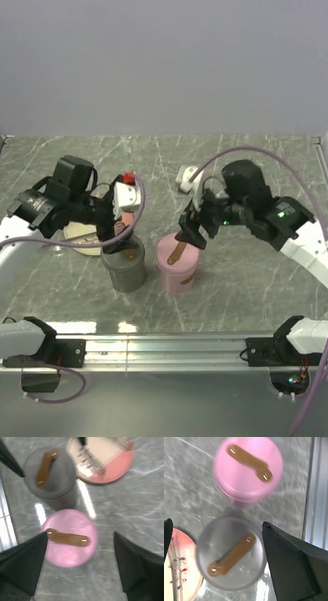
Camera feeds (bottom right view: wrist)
Does the metal rail at column 326, row 488 lie left or right of the jaws? Tell me briefly. -> From what I can see, right.
Along the approach axis, how far is the metal rail at column 326, row 488 ahead of the jaws? Answer in a sentence. -> It's 7.8 in.
